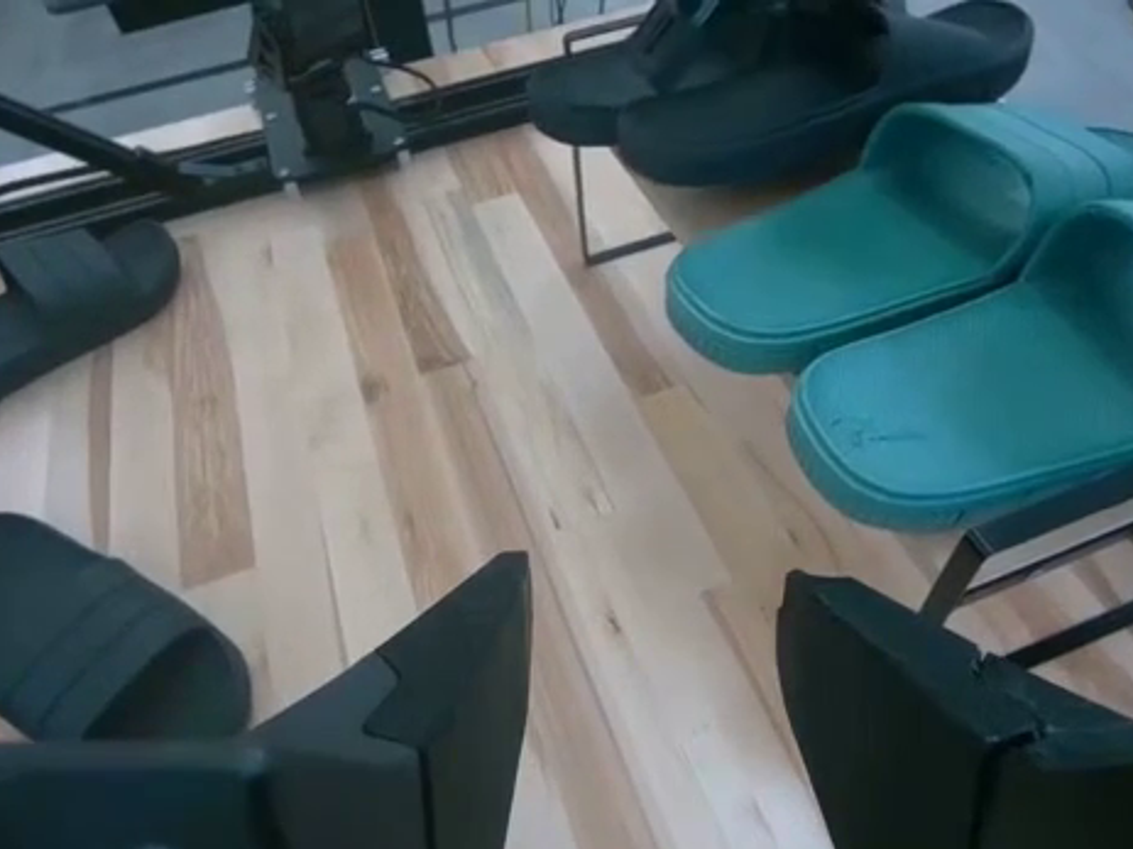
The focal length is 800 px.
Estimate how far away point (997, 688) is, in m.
0.068
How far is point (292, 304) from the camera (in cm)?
63.9
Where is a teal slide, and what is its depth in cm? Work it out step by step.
Location: (909, 236)
Endpoints: (677, 327), (1087, 130)
Span in pixels = √((1087 - 677)² + (327 - 130)²) = 455 px
Actual span ≈ 20.3 cm
Distance = focal length × actual span / span in pixels = 800 × 20.3 / 455 = 35.7 cm
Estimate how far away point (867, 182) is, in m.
0.391
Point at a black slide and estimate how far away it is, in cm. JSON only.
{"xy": [89, 285], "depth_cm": 60.3}
